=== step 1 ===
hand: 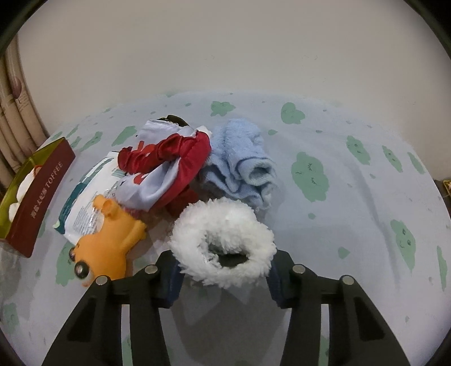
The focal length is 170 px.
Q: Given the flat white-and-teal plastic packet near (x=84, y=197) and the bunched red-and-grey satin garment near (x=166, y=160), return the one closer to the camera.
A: the bunched red-and-grey satin garment
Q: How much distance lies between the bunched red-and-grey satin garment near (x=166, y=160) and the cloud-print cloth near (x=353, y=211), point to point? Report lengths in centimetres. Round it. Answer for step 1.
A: 17 cm
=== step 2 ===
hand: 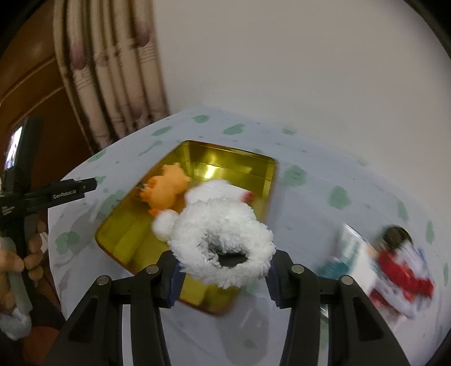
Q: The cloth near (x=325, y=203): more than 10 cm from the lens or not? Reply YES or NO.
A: YES
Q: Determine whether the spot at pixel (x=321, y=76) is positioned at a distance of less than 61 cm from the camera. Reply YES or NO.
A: YES
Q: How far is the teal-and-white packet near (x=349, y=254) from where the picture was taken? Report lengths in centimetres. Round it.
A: 16 cm
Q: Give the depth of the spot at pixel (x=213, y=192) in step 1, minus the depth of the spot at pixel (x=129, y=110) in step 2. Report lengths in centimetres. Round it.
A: -52 cm
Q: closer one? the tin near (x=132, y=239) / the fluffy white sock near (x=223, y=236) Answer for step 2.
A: the fluffy white sock
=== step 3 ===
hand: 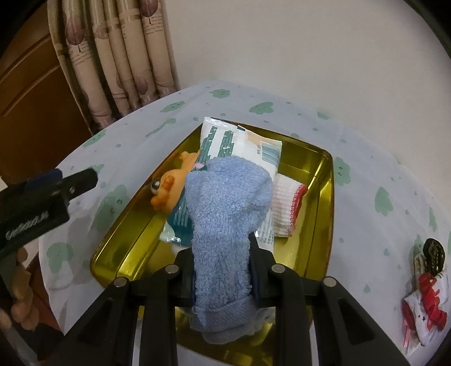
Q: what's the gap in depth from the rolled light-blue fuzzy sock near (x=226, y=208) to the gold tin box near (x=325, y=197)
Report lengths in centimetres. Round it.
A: 7 cm
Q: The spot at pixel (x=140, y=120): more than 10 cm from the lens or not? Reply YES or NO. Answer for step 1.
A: YES
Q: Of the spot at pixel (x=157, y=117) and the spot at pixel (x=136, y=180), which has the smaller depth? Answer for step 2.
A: the spot at pixel (x=136, y=180)
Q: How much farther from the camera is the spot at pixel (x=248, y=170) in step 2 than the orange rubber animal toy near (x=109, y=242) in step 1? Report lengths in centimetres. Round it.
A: 19 cm
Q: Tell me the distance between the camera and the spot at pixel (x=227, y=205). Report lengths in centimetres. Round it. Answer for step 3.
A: 9 cm
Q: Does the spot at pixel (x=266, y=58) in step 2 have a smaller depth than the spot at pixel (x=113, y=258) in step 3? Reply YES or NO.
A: NO
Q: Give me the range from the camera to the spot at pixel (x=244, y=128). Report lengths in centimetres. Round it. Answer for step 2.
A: 44 cm
